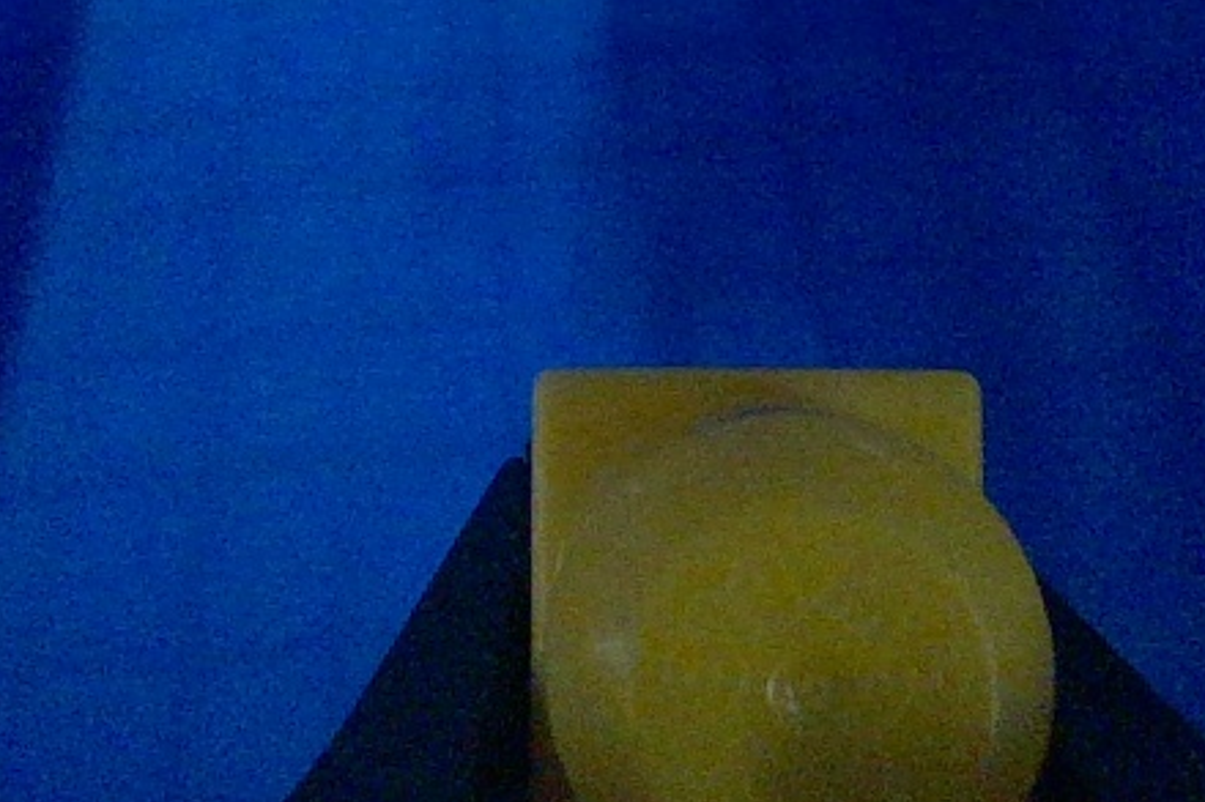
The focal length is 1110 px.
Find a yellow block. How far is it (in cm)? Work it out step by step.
Location: (795, 658)
Edge pixels: (535, 629), (1047, 629)
Size in the image = 1047 − 535 = 512 px
True size ≈ 3.1 cm
Depth = focal length × true size / size in the image = 1110 × 3.1 / 512 = 6.7 cm
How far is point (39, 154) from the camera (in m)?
0.28
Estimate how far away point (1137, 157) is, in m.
0.23
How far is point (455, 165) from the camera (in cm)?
25.4
